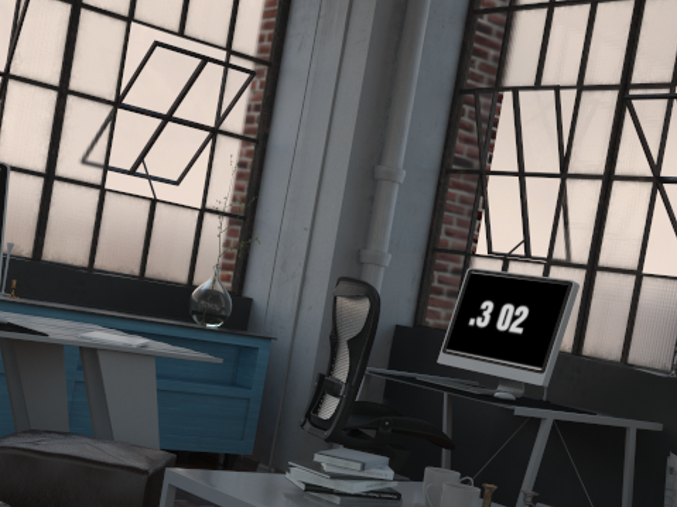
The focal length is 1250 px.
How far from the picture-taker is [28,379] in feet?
16.6

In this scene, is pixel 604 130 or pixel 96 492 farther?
pixel 604 130

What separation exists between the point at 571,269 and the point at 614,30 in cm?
121

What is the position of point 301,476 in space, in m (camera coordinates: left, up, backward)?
(0.10, -0.59, -3.31)

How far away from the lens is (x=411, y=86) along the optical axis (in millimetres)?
6822

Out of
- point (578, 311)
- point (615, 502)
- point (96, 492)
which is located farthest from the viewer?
point (578, 311)

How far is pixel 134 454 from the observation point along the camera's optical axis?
370 cm

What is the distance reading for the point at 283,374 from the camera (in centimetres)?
695

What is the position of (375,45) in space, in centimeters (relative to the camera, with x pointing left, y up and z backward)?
(-20, 110, -682)

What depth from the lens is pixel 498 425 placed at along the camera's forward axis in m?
6.25

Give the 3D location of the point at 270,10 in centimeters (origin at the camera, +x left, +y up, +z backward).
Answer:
(38, 139, -742)

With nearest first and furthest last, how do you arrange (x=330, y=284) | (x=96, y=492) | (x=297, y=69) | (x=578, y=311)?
(x=96, y=492) → (x=578, y=311) → (x=330, y=284) → (x=297, y=69)

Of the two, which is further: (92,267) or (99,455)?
(92,267)

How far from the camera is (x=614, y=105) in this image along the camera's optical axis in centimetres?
622

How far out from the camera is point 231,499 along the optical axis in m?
3.16

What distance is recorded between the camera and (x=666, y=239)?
118 ft

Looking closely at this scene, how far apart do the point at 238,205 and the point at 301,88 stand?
0.77m

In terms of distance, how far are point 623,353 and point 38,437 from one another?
312cm

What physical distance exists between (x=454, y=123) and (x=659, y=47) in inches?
56.2

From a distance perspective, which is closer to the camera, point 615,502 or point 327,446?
point 615,502

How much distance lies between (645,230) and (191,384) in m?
2.39

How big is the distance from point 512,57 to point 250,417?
2.40 m

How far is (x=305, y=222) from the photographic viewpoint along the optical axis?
7.00 m
